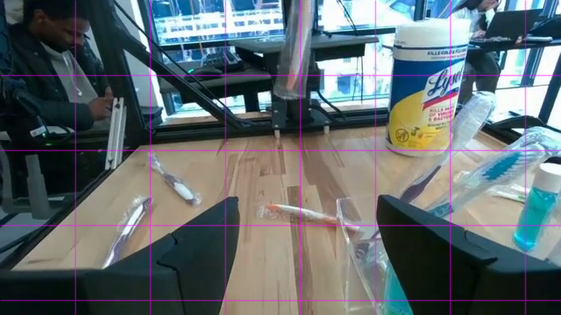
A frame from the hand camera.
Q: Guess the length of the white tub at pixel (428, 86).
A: about 21.3 cm
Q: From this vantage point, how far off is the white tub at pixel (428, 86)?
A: about 43.4 cm
